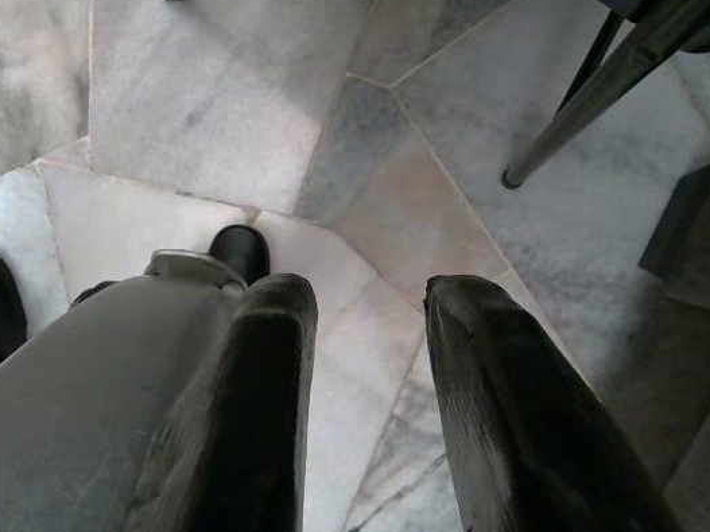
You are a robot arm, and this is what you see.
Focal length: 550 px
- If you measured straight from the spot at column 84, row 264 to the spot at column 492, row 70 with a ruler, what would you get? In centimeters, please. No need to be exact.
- approx. 53 cm
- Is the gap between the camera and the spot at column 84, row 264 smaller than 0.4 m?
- no
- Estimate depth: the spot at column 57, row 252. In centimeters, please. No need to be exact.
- approx. 61 cm
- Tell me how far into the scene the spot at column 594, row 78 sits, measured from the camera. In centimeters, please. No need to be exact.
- approx. 36 cm
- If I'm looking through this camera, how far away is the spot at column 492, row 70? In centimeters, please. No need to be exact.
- approx. 63 cm
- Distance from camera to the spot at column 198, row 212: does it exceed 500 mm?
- yes
